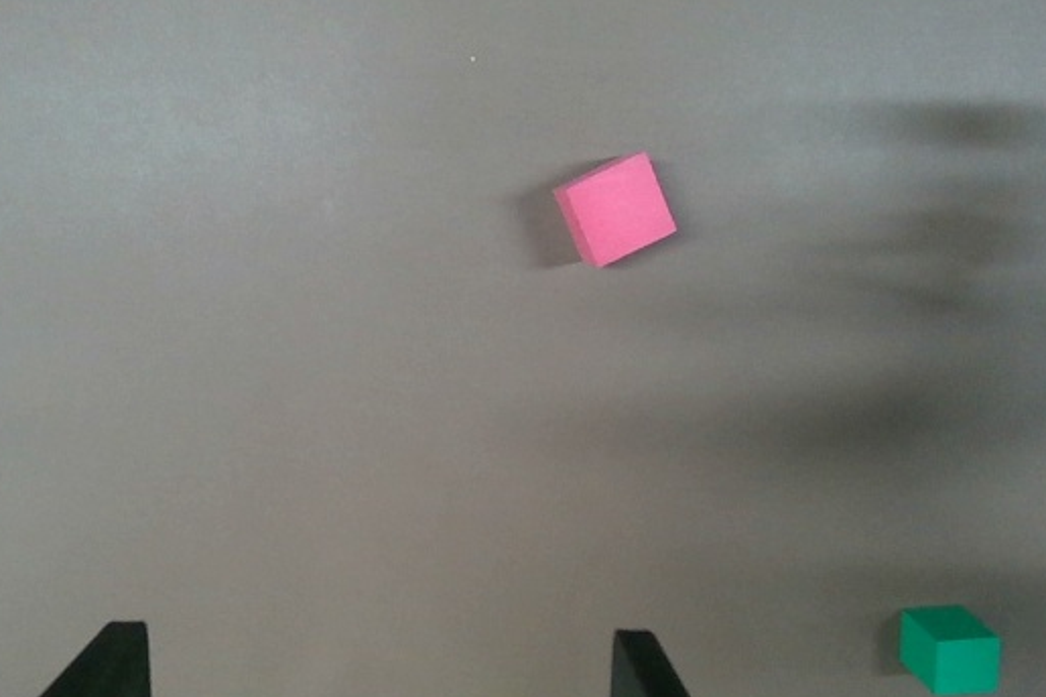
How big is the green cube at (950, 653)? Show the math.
True size ≈ 7.1 cm
Edges: (950, 606), (950, 693)
Apparent size = 693 - 606 = 87 px
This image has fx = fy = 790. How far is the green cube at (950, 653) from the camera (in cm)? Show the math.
Depth = focal length * true size / apparent size = 790 * 7.1 / 87 = 64.5 cm
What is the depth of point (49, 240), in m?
0.61
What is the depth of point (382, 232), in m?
0.60
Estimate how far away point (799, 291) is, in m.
0.61
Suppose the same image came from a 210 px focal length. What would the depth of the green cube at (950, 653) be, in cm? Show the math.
Depth = focal length * true size / apparent size = 210 * 7.1 / 87 = 17.1 cm
